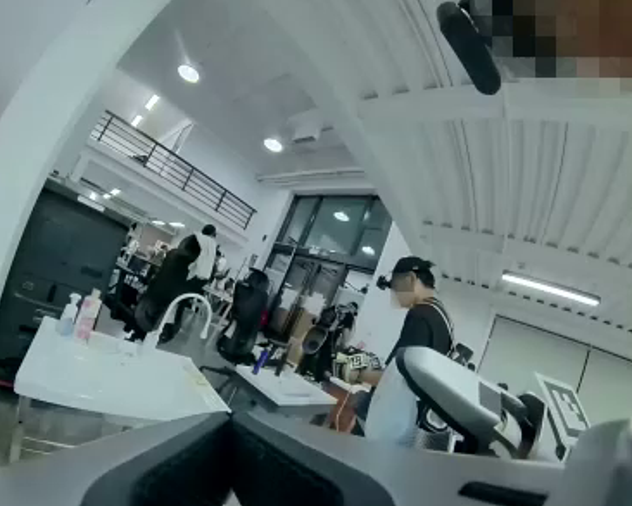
Operator: Depth difference? pixel (308, 113) vs. pixel (137, 337).
[a] 4.1m [b] 6.6m
Robot: [a] 4.1m
Operator: what is distance between pixel (289, 90) and pixel (308, 113)
[a] 1.4m [b] 0.7m [c] 2.9m
Robot: [b] 0.7m
Operator: Let me know the depth of pixel (61, 123).
[a] 0.3m [b] 0.1m [c] 0.5m
Robot: [c] 0.5m
Operator: Taking pixel (289, 90) as the reference, how far behind it is pixel (285, 253) in depth?
[a] 3.2m [b] 4.9m [c] 2.1m
Robot: [c] 2.1m
Operator: How far into the scene is pixel (379, 301), counting from the camera?
[a] 2.4m [b] 3.6m [c] 7.6m [d] 5.2m
Robot: [d] 5.2m
Operator: Judge whether pixel (268, 163) lies more than 12m away from the camera.
[a] Yes [b] No
Robot: [b] No
